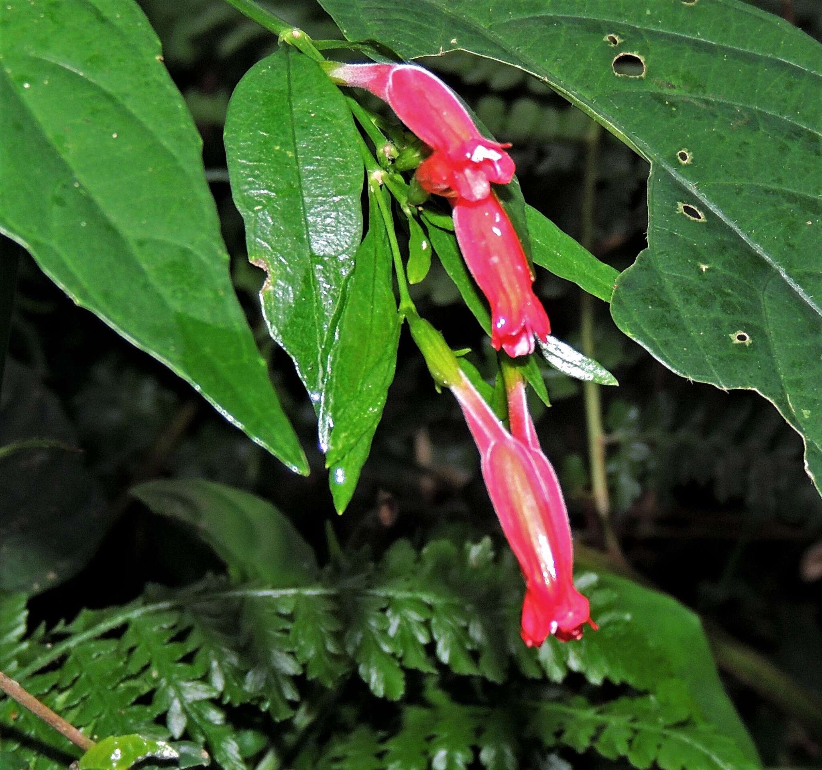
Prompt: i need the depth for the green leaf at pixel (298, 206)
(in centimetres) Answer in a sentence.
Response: Measured from the camera, the green leaf at pixel (298, 206) is 12.9 centimeters away.

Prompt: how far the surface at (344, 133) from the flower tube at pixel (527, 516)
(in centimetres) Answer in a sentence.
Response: Measured in 3D, the distance from the surface at (344, 133) to the flower tube at pixel (527, 516) is 4.1 centimeters.

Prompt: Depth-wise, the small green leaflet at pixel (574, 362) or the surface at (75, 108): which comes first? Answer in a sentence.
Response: Between the small green leaflet at pixel (574, 362) and the surface at (75, 108), the one that comes first in depth is the surface at (75, 108).

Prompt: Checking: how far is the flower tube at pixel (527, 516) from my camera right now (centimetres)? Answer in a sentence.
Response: Judging by eye, the flower tube at pixel (527, 516) is 13.8 centimeters from the camera.

